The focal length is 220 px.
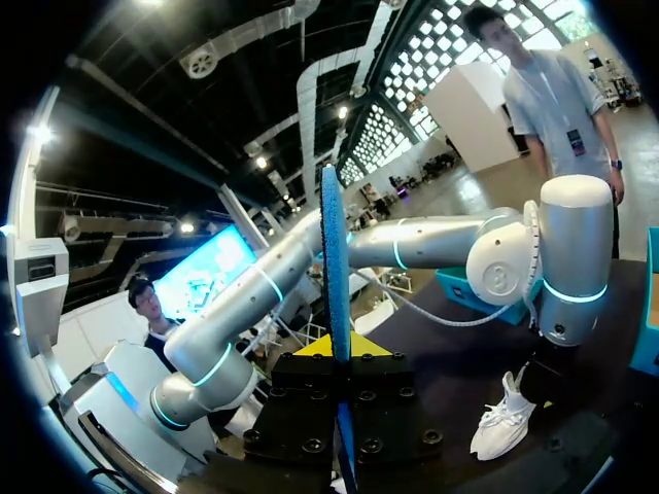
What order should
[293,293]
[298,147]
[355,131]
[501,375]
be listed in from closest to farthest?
[501,375], [293,293], [298,147], [355,131]

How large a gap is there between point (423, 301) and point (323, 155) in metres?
8.13

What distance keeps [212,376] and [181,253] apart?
7159mm

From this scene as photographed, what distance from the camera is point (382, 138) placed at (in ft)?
23.84

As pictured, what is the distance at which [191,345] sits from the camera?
275 mm

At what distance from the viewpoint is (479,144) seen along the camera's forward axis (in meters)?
4.45

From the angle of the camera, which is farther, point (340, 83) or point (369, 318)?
point (340, 83)

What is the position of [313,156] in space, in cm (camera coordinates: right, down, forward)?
(-116.3, -366.6, 764.0)

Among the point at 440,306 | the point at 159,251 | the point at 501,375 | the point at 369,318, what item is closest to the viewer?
the point at 501,375

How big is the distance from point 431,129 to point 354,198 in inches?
149.34

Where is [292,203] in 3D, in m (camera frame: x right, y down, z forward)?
(-1.947, -1.900, 7.957)

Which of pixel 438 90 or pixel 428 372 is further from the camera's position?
pixel 438 90

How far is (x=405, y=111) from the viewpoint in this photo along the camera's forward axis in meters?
6.08

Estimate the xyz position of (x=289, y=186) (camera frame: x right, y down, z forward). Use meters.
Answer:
(-2.112, -2.587, 8.000)

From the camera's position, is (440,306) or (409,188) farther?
(409,188)

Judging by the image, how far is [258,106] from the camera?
171.15 inches

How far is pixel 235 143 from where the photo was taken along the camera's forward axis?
5047 millimetres

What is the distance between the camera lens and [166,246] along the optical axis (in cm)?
501.7

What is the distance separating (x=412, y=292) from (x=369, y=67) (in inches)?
256.26

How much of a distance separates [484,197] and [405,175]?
4387 mm

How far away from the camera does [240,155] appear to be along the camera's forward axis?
5.68 m

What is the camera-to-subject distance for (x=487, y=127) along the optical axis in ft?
12.86

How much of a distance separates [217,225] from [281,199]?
2.64m
